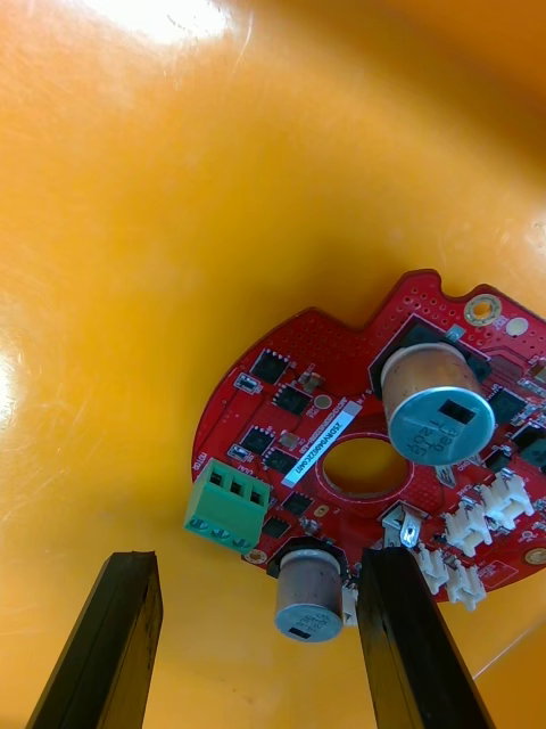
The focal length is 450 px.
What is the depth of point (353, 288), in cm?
8.7
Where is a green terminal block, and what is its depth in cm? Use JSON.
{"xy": [229, 501], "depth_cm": 9.6}
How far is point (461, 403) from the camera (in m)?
0.073
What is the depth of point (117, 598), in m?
0.091
